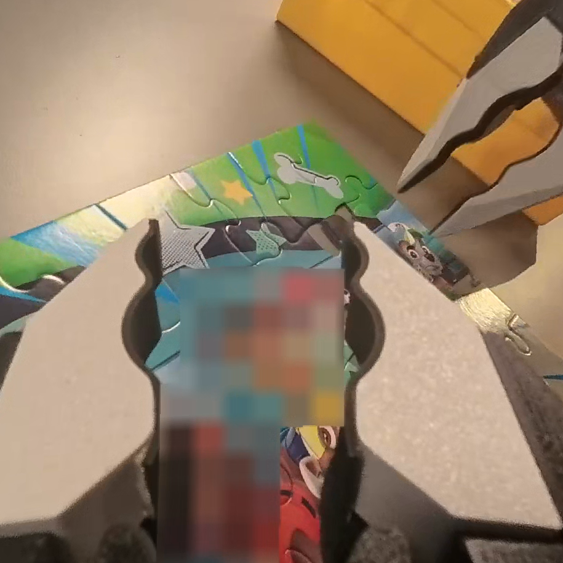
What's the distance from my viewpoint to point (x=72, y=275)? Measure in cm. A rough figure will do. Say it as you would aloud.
Seventeen centimetres

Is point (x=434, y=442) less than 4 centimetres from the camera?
No

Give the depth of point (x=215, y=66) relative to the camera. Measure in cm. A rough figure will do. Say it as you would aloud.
Thirty centimetres

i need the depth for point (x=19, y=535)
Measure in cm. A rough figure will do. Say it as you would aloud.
Six centimetres

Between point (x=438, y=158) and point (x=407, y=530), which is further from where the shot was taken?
Point (x=438, y=158)

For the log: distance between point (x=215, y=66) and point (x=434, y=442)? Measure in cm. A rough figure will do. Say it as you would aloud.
Twenty-eight centimetres

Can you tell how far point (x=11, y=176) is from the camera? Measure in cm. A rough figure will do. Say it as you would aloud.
Eighteen centimetres

